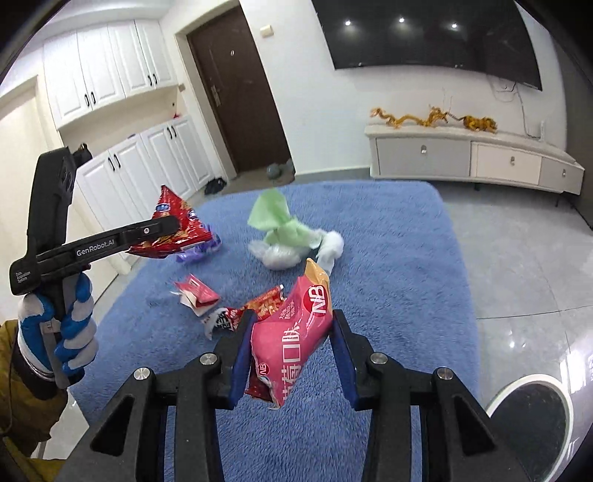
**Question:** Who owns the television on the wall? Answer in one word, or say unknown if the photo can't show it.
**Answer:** Unknown

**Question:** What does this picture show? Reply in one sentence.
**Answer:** A gripper holds a pink packet above a blue fuzzy surface scattered with other wrappers and plastic bags, while a gloved hand holds another gripper on the left, in a room with white cabinets and a wall-mounted TV.

**Question:** Work out how far the small pink packet located at (196, 293) is from the camera's viewpoint. [inches] Reply in plain English.
**Answer:** The depth at the small pink packet located at (196, 293) is 11 inches.

**Question:** Going by depth from the camera, is the green bag located at (275, 220) the nearer one relative to the pink snack bag located at (292, 333)? Yes or no?
**Answer:** No

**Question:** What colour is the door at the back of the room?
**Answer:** The door is dark brown.

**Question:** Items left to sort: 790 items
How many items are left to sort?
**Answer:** There are 790 items left to sort.

